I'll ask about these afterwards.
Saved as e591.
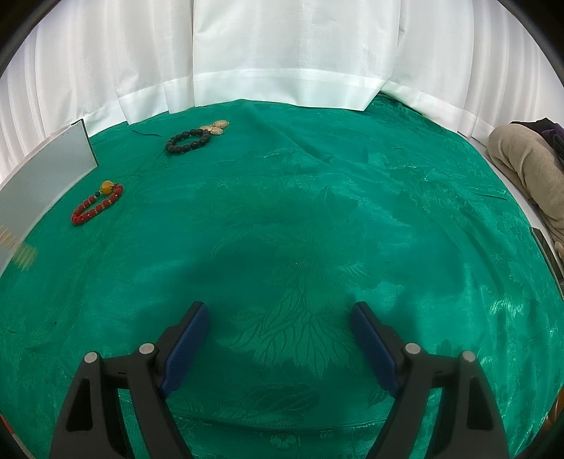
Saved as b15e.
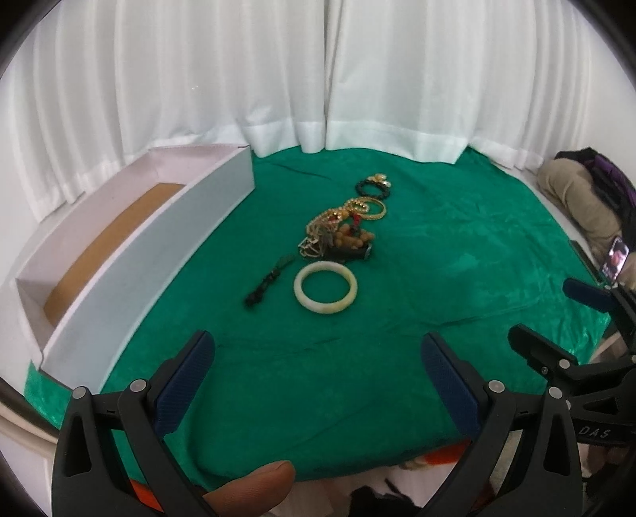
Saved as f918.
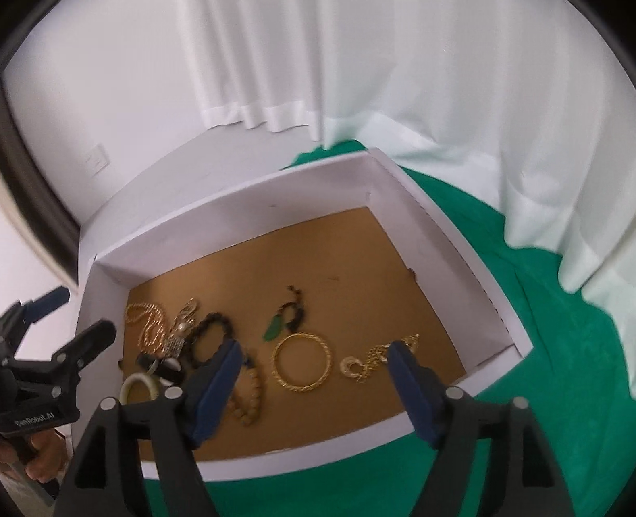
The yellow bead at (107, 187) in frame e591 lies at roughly 8 in from the camera.
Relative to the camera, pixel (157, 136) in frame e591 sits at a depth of 12 in.
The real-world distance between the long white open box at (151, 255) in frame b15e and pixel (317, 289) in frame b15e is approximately 9 in.
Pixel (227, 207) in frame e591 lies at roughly 7 in from the camera.
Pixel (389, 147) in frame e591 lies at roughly 10 in from the camera.
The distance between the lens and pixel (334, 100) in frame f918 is 17 in.
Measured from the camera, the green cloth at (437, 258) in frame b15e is 13 in away.
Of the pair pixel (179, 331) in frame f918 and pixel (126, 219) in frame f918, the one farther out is pixel (126, 219) in frame f918.
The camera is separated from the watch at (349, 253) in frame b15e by 13 in.
